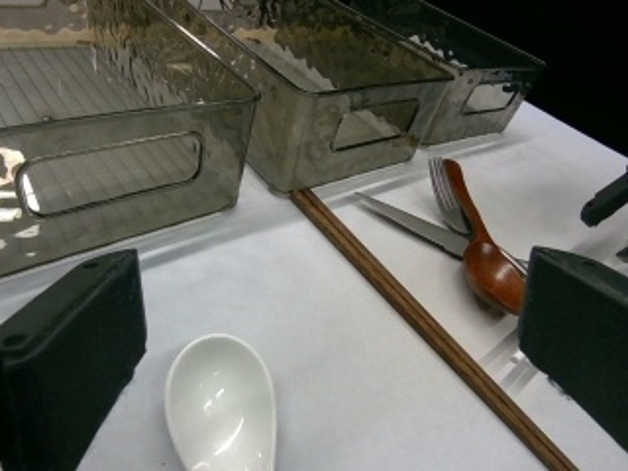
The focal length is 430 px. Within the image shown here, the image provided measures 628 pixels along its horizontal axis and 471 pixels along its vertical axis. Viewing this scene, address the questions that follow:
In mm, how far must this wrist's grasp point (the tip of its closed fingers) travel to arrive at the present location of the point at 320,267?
138

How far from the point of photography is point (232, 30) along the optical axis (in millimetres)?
470

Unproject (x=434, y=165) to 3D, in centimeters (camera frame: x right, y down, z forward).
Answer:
(9.8, -5.7, 35.2)

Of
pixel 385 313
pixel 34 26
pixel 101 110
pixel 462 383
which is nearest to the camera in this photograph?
pixel 462 383

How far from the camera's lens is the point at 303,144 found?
0.862 feet

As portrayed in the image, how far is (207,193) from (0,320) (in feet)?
0.381

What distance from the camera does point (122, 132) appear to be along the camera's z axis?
18.2 centimetres

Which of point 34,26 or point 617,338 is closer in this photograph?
point 617,338

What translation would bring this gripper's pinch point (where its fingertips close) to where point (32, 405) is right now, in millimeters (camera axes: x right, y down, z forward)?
(-41, 14, -61)

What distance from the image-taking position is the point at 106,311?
0.069m

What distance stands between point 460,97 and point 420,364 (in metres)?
0.252

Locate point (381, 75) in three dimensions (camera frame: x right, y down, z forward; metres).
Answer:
(0.061, -0.144, 0.385)

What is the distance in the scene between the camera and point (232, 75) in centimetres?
23.6

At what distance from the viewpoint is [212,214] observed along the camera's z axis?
26.0 cm

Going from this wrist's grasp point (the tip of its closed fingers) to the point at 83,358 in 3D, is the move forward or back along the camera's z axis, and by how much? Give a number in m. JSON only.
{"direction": "back", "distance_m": 0.051}

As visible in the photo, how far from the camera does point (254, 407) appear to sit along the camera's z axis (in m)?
0.173

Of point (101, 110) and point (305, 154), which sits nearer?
point (305, 154)

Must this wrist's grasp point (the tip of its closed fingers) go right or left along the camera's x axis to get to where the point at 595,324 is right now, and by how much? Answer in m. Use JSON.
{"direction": "right", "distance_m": 0.042}

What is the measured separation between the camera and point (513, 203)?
0.370 metres

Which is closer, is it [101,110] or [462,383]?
[462,383]

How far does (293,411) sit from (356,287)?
0.281 ft

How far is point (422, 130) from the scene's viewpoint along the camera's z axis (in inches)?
13.76

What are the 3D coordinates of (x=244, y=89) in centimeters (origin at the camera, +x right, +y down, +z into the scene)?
(-3.8, -8.0, 23.0)

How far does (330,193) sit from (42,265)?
185 millimetres

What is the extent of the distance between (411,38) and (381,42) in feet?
0.656

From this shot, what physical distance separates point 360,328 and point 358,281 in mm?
34

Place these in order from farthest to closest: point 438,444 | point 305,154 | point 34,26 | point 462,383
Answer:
point 34,26 → point 305,154 → point 462,383 → point 438,444
